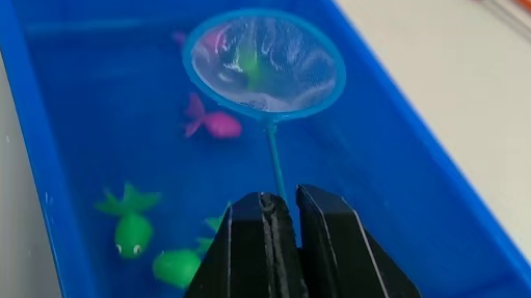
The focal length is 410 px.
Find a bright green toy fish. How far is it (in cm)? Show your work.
Pixel: (133, 235)
Endpoints: (115, 244), (134, 188)
Size in pixels = √((134 - 115)² + (244 - 188)²) = 59 px
Actual size ≈ 3.2 cm
Distance from the camera = focal length · actual size / size in pixels = 410 · 3.2 / 59 = 22.2 cm
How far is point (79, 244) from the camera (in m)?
0.145
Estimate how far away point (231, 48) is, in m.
0.199
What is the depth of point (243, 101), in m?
0.190
